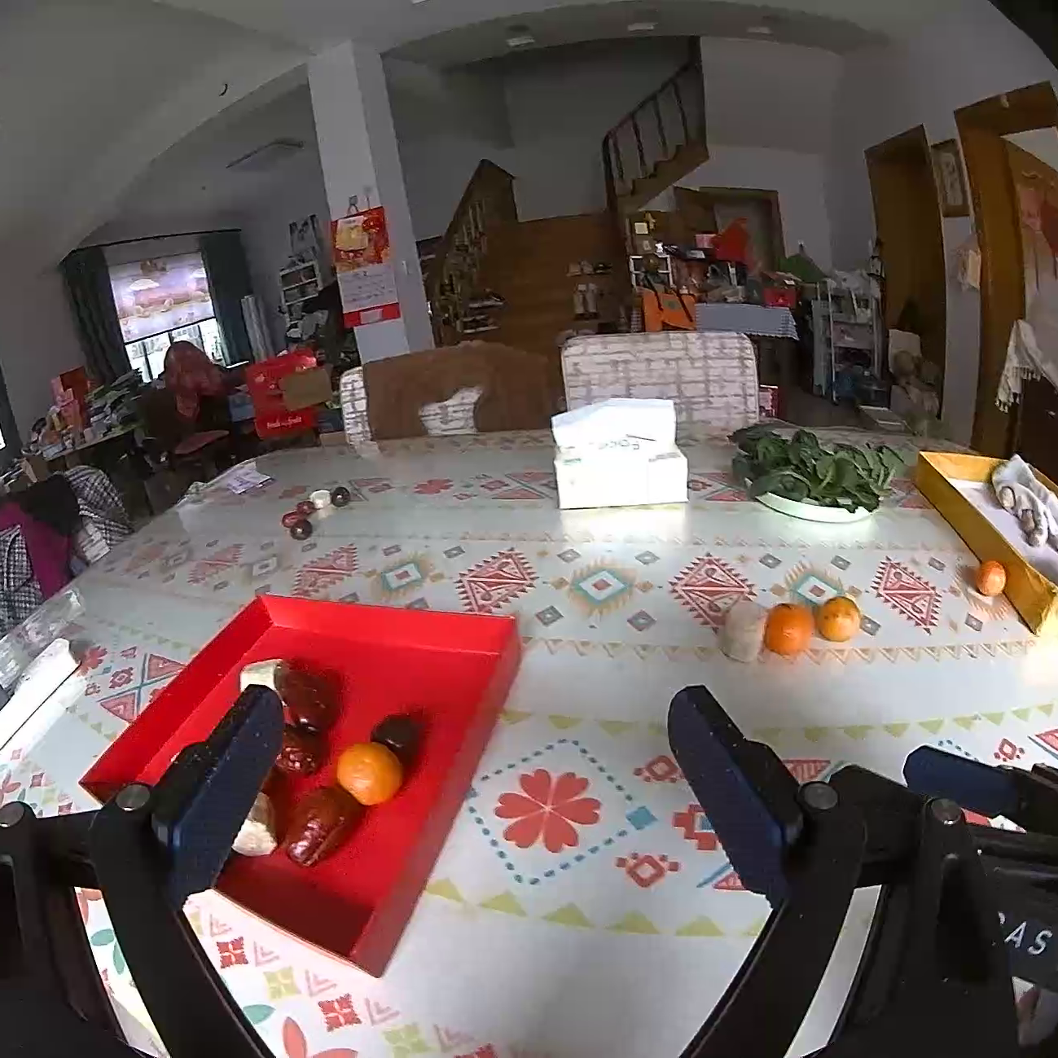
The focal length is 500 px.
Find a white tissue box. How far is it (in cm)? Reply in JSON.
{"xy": [639, 479], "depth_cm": 49.1}
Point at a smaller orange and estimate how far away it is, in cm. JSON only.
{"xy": [367, 769], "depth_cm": 23.7}
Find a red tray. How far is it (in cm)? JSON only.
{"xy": [445, 669], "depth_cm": 33.8}
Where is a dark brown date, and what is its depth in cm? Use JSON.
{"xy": [322, 820], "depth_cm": 21.6}
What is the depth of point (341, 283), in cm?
244.7
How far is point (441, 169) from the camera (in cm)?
405.7
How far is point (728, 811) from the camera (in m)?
0.075
